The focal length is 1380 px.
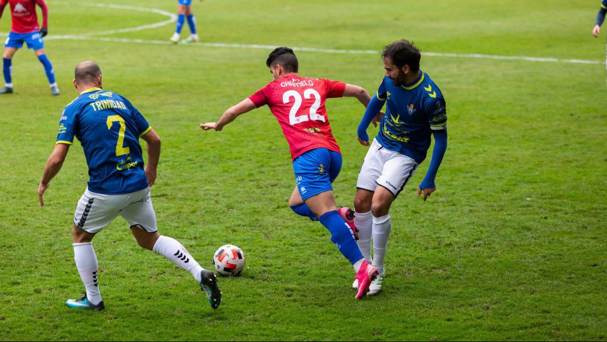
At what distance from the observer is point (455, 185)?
776 inches

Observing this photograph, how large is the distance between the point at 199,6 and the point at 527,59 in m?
30.5

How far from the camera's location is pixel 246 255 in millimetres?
14695

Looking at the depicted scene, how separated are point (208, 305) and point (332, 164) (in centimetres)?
182

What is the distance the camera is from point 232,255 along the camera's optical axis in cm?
1352

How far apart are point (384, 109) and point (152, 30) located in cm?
3228

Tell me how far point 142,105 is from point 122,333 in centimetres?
1792

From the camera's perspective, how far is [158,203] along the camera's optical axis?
18016 mm

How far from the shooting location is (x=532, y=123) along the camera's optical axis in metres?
26.0

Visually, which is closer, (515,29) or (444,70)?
(444,70)

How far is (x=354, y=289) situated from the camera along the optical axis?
1290 centimetres

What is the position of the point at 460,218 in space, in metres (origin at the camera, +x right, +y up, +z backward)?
(1.93, -0.59, -17.03)

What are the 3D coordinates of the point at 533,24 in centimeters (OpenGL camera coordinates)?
(867, 550, -5206)

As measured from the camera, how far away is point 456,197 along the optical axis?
61.1 ft

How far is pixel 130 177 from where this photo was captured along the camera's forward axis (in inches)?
455

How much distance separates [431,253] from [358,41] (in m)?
31.3

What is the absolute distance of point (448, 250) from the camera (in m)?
15.0

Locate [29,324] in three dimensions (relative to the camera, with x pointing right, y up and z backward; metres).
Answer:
(-2.26, -1.26, -11.38)

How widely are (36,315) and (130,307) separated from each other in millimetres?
849

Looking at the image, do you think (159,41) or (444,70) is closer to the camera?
(444,70)

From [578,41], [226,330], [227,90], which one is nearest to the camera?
[226,330]

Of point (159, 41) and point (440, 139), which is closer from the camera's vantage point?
point (440, 139)

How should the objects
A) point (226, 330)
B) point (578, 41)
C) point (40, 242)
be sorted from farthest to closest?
point (578, 41) → point (40, 242) → point (226, 330)
